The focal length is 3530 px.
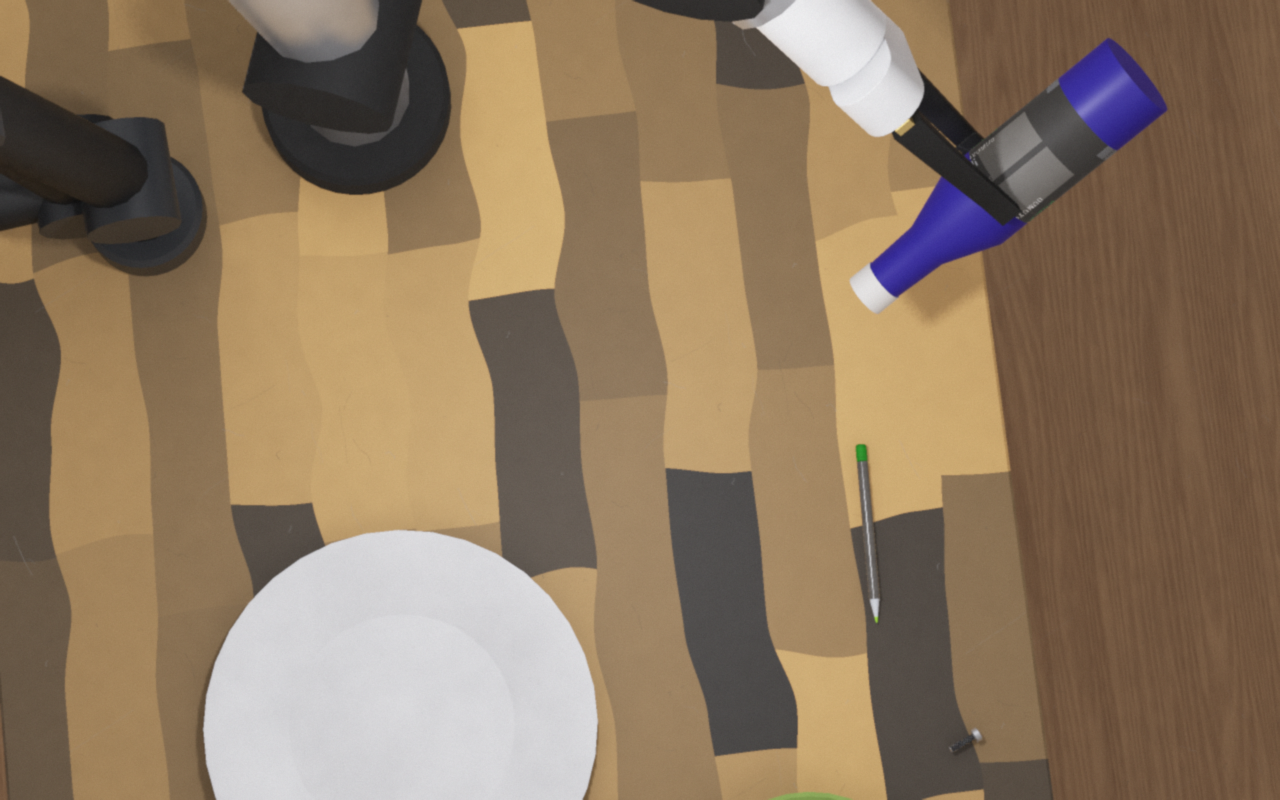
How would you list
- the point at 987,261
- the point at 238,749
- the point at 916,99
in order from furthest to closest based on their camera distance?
the point at 987,261 > the point at 238,749 > the point at 916,99

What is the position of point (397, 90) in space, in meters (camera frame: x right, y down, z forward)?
(-0.155, -0.198, 2.261)

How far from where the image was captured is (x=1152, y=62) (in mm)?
3249

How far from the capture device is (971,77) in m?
3.246

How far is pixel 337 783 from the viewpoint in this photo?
2.368m

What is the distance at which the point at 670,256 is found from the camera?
243.8 cm

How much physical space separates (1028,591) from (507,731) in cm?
90.0

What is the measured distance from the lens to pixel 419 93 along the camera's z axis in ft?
7.949

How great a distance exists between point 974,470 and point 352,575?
1.407 ft

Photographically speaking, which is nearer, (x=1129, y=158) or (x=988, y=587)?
(x=988, y=587)

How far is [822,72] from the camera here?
7.195 ft

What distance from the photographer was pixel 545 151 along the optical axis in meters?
2.452

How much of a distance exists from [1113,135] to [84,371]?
720 mm

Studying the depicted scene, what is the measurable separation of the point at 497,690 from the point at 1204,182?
111.8cm

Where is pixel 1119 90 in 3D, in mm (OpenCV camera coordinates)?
(303, -195, 2231)

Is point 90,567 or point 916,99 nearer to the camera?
point 916,99

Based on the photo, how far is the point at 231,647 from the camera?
237.2cm
